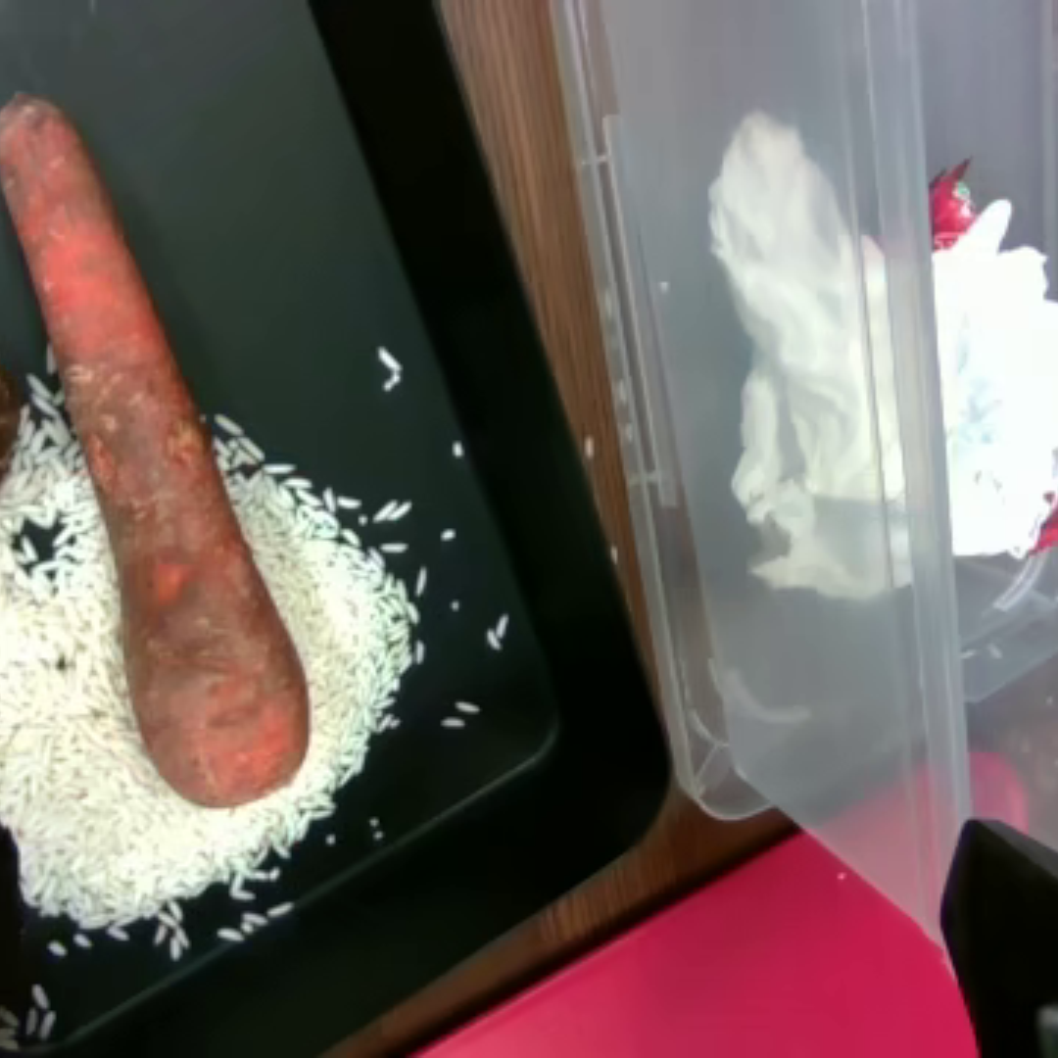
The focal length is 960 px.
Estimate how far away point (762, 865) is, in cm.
32.5
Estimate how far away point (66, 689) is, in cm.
21.4
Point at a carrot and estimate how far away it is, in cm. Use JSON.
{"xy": [216, 674], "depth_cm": 19.1}
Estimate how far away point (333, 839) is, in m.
0.250
